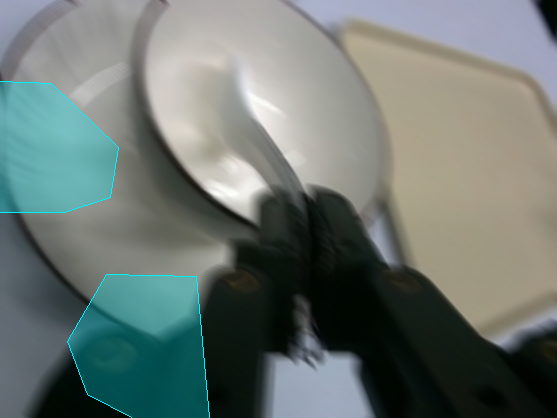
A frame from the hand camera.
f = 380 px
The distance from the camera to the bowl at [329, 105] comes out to 18.3 centimetres.
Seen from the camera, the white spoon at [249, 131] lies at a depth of 13.1 centimetres.
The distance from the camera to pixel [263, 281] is 7.2 centimetres.
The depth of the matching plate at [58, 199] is 14.1 centimetres.
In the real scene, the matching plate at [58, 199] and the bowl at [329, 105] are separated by 12.6 centimetres, point to point.
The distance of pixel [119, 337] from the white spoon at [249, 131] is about 8.7 centimetres.
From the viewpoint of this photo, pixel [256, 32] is 16.6 centimetres away.
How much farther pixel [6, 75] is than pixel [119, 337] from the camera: 6.8 centimetres.
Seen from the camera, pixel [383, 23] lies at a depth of 35.8 centimetres.
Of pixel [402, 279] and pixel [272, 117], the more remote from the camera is pixel [272, 117].
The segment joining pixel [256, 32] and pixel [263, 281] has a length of 13.1 centimetres.
